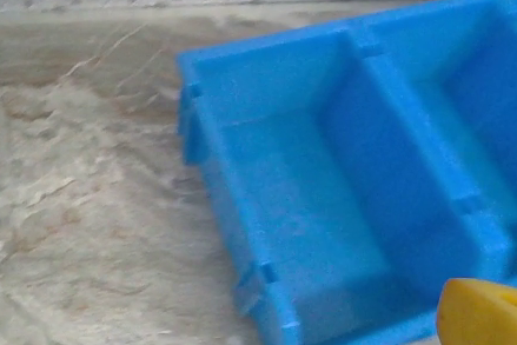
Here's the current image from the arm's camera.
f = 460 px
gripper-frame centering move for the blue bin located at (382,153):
5.6 inches right / 3.9 inches down
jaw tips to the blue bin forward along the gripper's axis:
10.1 inches
